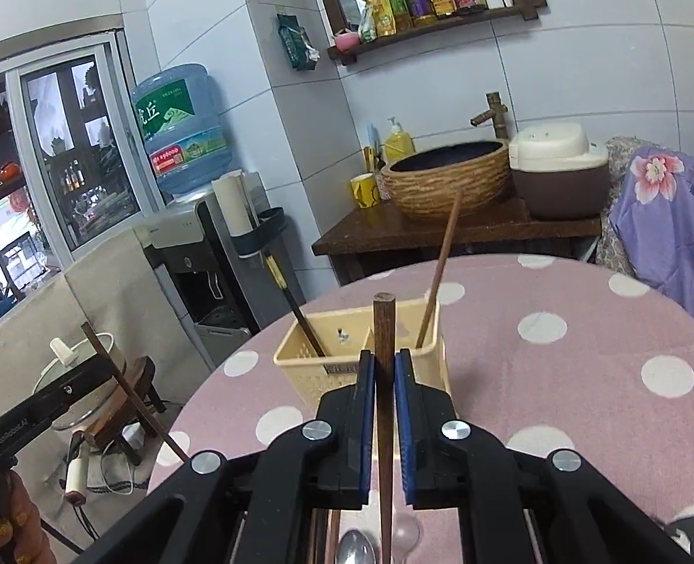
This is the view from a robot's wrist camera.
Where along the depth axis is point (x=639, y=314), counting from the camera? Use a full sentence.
Point (x=639, y=314) appears at a camera distance of 36.8 cm.
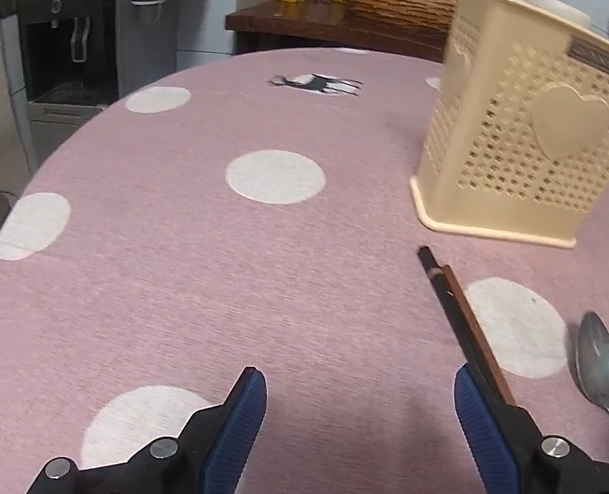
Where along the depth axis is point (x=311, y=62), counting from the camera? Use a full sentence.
Point (x=311, y=62) appears at a camera distance of 48.7 cm.
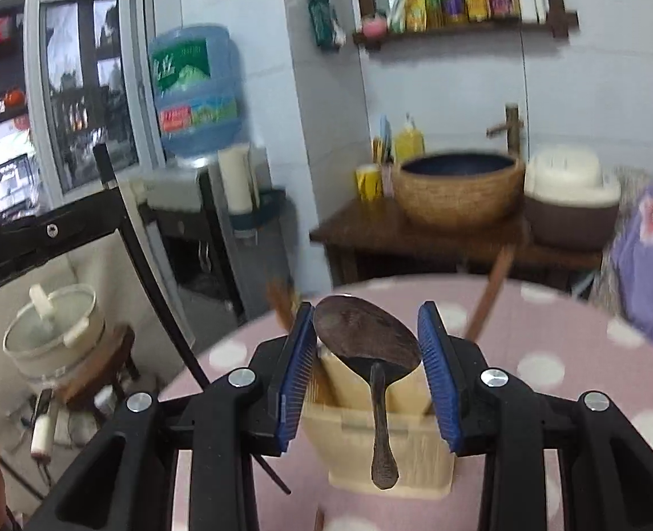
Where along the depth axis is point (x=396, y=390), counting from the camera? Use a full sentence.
Point (x=396, y=390) appears at a camera distance of 30.8 cm.
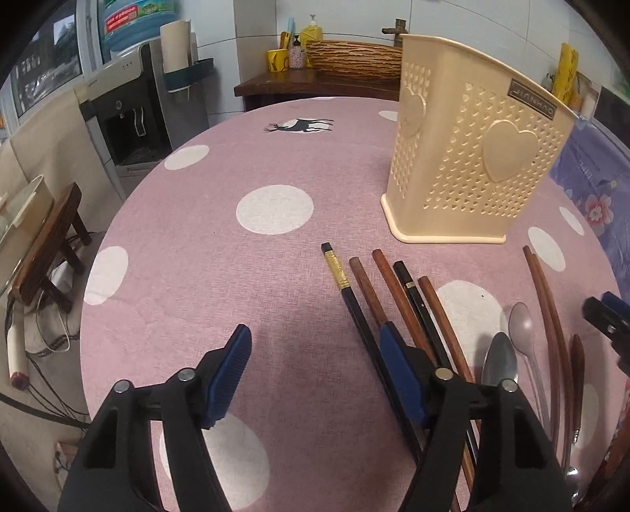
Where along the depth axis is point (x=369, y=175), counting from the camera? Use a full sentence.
Point (x=369, y=175) appears at a camera distance of 24.6 cm.
